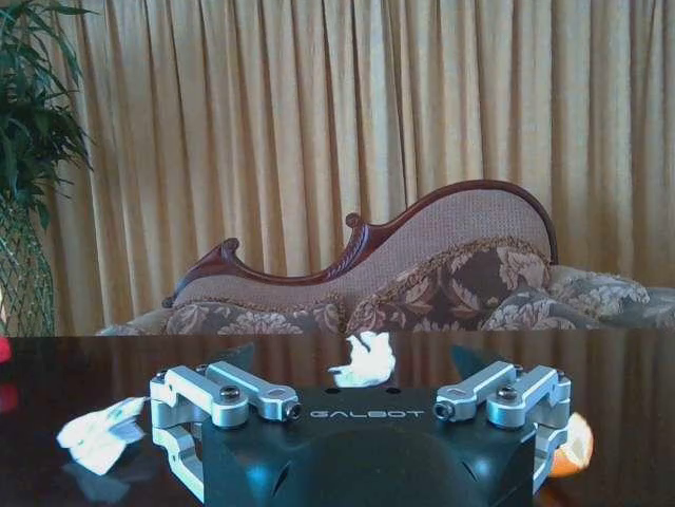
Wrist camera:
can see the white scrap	yes
